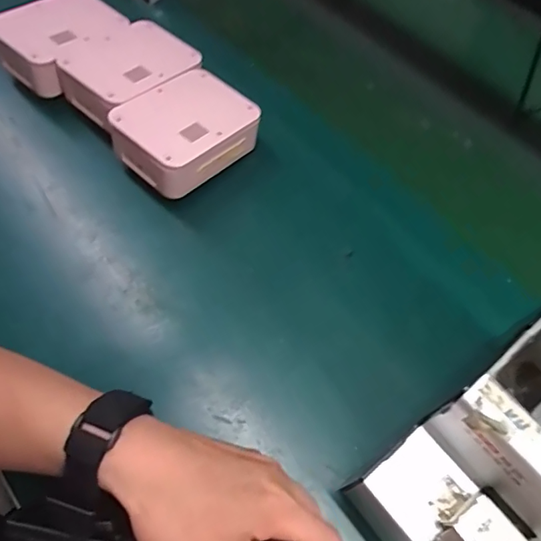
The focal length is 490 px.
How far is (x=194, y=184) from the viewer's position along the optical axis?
1.561ft

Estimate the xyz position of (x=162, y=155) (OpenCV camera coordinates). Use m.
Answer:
(-0.097, -0.104, 0.439)

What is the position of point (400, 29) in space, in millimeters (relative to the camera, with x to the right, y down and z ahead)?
(290, -540, 1089)

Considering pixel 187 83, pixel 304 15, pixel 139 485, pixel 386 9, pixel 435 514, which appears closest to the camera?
pixel 139 485

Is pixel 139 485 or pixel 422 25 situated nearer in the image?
pixel 139 485

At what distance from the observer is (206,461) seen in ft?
0.947

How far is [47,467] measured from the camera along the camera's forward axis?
29.9 centimetres

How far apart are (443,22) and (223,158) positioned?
0.881m

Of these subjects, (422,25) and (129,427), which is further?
(422,25)

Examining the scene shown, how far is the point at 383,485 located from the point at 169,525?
13.2 cm

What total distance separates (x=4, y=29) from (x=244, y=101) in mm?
277

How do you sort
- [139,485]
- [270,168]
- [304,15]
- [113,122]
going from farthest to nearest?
[304,15] > [270,168] > [113,122] > [139,485]

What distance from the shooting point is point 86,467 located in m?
0.273

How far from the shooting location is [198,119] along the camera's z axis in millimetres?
471

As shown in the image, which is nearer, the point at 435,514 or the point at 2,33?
the point at 435,514

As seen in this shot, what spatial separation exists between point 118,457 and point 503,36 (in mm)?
836

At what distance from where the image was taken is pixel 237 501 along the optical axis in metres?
0.275

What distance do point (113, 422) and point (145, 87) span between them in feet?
1.101

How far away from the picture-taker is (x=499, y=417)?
26.5 centimetres

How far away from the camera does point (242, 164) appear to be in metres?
0.519

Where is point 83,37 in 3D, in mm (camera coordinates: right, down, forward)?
(-201, -250, 520)

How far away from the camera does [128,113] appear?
473mm

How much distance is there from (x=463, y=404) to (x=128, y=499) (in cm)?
18.5
